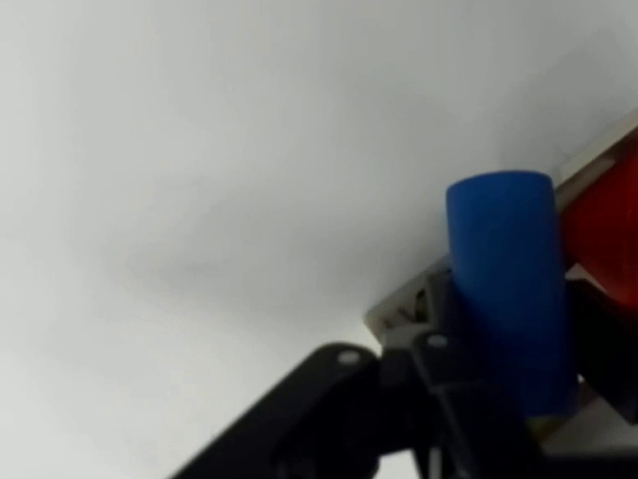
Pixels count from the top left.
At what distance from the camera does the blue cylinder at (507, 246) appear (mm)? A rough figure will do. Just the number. 147
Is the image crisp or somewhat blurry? Somewhat blurry
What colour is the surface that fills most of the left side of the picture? White or pale grey
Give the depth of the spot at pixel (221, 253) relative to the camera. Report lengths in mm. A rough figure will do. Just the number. 248
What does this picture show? A black robotic gripper is at a blue cylinder, with a red object and a pale-edged item beside it, over a plain whitish surface.
